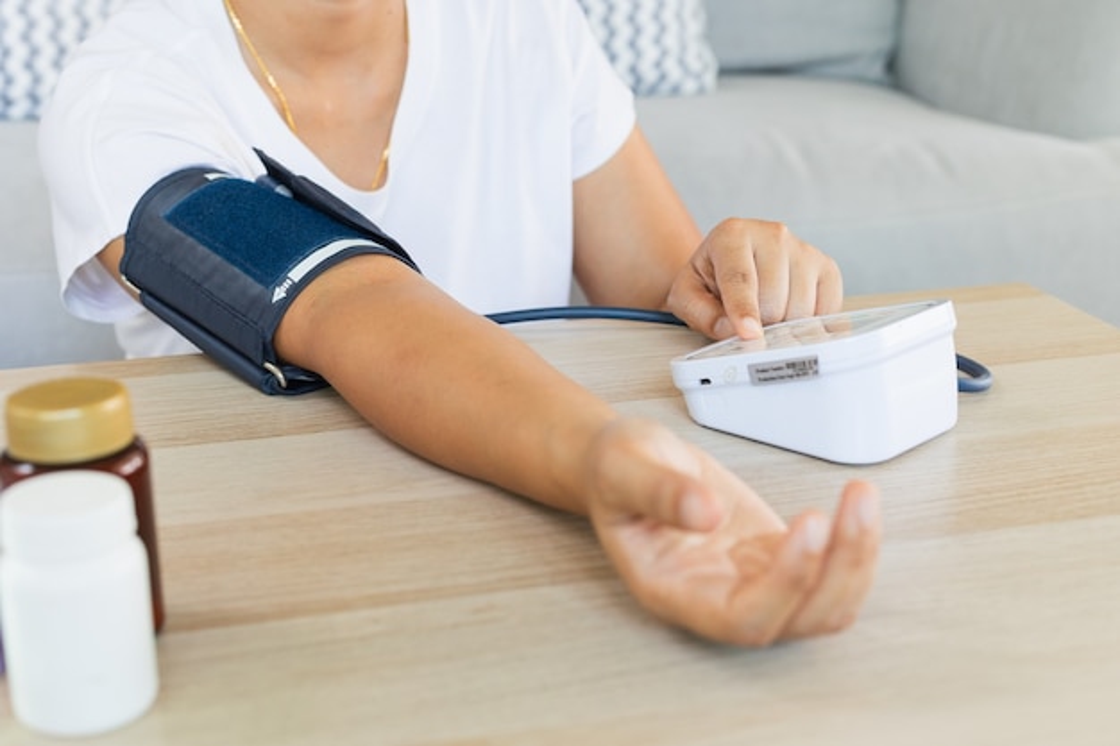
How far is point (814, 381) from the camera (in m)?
0.724
